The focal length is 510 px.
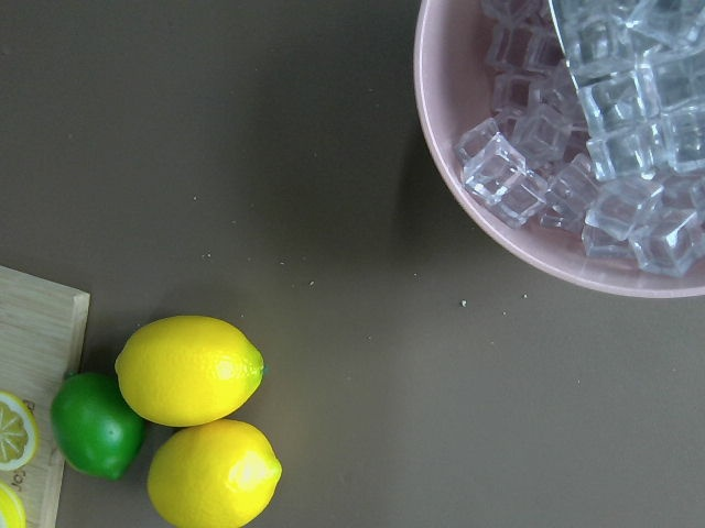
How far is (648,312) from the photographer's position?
30.5 centimetres

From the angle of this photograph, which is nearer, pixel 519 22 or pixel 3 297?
pixel 519 22

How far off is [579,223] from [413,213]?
10.2 centimetres

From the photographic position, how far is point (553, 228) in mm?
264

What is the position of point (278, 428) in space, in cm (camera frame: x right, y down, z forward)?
(-5.2, 11.5, 35.1)

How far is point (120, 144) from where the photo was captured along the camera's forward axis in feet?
1.145

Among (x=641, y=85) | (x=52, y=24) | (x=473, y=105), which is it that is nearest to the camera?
(x=641, y=85)

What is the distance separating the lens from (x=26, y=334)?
357mm

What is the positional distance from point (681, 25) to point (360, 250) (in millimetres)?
199

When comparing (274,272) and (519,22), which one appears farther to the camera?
(274,272)

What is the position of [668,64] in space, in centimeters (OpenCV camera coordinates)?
(13.0, -8.2, 21.0)

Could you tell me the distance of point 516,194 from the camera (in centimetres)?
25.0

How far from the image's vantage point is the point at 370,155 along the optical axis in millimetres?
322

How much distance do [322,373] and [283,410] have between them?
0.039 m

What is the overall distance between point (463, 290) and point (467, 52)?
140 millimetres

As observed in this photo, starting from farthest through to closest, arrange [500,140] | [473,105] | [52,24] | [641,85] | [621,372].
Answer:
[52,24] > [621,372] > [473,105] > [500,140] > [641,85]

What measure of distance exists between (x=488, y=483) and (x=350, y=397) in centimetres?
10.5

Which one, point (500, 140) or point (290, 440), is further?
point (290, 440)

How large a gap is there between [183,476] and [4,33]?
32.5 cm

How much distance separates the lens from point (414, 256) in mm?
324

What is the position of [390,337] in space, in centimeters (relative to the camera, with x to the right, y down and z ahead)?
(2.4, 4.9, 33.2)

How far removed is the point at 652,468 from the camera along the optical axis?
1.028 feet

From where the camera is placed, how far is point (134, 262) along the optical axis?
356mm
